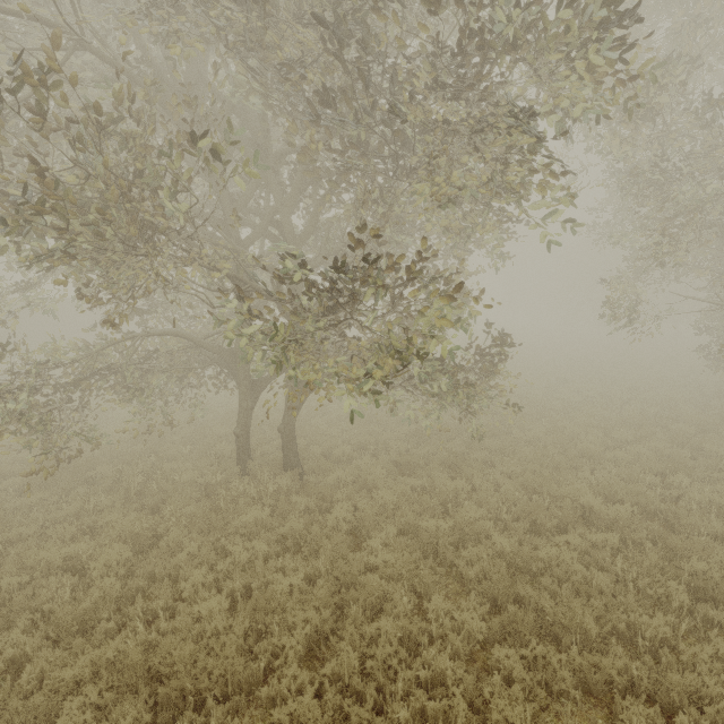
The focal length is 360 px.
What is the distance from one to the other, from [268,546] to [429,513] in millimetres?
3423

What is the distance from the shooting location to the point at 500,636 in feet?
17.3

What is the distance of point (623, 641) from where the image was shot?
17.4 feet

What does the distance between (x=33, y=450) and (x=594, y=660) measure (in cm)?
1465

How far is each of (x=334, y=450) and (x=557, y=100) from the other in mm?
9997

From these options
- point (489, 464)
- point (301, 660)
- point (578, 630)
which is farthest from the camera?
point (489, 464)

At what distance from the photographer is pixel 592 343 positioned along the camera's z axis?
111 feet

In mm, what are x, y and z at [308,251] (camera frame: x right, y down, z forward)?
(-1717, -3525, 11570)

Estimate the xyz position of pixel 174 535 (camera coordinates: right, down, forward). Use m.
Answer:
(-3.78, 3.51, 7.31)

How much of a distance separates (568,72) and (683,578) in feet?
24.6

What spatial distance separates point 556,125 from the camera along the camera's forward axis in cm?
462

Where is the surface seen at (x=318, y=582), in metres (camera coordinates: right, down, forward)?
(-0.76, 3.83, 6.30)

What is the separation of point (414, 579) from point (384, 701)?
5.79 ft

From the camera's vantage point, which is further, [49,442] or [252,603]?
[49,442]

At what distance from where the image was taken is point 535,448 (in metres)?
11.4

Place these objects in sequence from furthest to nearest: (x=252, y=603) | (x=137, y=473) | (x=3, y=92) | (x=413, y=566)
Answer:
(x=137, y=473) > (x=3, y=92) > (x=413, y=566) > (x=252, y=603)

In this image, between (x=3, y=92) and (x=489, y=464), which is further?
(x=489, y=464)

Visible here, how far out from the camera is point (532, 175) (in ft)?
15.5

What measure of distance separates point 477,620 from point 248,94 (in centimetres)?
996

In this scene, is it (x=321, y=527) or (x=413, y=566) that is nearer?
(x=413, y=566)

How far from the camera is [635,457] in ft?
34.1

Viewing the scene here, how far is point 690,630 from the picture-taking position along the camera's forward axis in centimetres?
545
